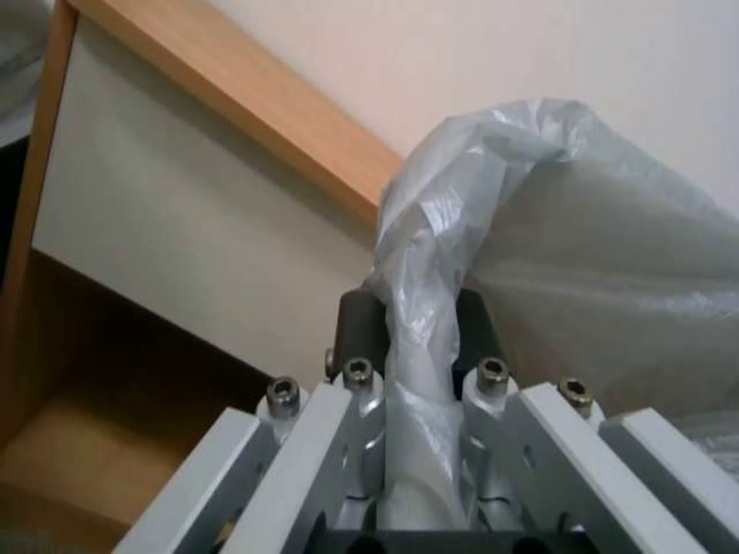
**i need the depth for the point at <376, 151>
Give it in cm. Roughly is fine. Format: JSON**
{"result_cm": 49}

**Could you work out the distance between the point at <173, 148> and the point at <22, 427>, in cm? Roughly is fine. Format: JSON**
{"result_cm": 34}

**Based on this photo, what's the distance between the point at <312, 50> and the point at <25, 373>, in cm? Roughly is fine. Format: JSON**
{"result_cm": 45}

